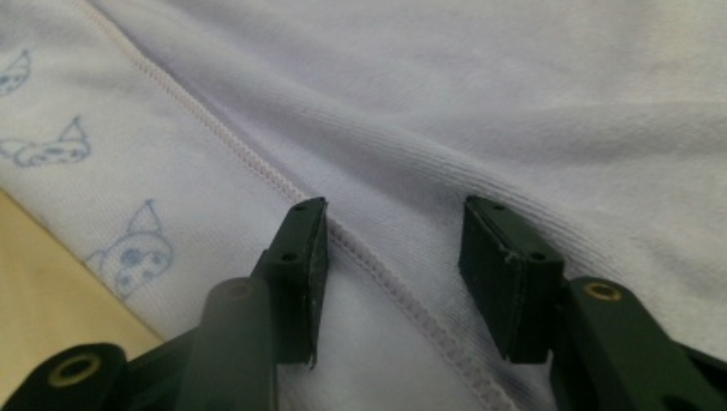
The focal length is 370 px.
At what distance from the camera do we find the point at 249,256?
0.111m

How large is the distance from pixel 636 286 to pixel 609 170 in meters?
0.047

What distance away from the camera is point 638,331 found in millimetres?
59

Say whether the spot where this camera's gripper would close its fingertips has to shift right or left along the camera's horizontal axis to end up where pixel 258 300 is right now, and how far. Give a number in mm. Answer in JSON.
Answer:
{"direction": "left", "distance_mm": 28}

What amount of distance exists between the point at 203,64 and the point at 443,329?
0.152 meters

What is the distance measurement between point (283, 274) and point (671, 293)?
0.094m

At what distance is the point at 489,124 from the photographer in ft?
0.450

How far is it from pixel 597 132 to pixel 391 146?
70mm

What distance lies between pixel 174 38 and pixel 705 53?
0.777ft

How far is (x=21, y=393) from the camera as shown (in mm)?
52

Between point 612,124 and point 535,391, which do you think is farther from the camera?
point 612,124

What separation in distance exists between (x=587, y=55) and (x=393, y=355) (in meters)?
0.158

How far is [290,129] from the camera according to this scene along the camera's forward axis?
145 millimetres

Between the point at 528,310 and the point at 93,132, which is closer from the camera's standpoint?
the point at 528,310

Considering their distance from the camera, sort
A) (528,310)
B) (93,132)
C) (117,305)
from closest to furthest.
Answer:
1. (528,310)
2. (117,305)
3. (93,132)

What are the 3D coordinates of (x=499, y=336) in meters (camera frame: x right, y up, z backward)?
(0.030, -0.028, -0.080)

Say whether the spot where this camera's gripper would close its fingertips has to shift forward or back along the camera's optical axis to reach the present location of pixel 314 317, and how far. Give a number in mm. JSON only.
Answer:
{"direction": "back", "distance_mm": 30}

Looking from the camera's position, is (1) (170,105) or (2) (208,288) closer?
(2) (208,288)

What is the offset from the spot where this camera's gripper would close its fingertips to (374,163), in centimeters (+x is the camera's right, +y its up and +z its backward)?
(-0.5, 2.0, -1.1)

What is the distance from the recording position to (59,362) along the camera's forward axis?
0.057 meters

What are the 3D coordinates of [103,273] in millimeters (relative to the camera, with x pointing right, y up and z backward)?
(-79, -21, -113)

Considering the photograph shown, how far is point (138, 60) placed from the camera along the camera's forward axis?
17.6 centimetres

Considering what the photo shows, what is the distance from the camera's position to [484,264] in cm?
8.6

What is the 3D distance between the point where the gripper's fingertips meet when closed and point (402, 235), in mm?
4

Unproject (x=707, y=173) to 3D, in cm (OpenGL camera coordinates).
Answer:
(10.9, 1.0, -11.7)

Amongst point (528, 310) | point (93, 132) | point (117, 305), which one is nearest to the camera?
point (528, 310)

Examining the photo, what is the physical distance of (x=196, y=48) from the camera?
0.561 feet
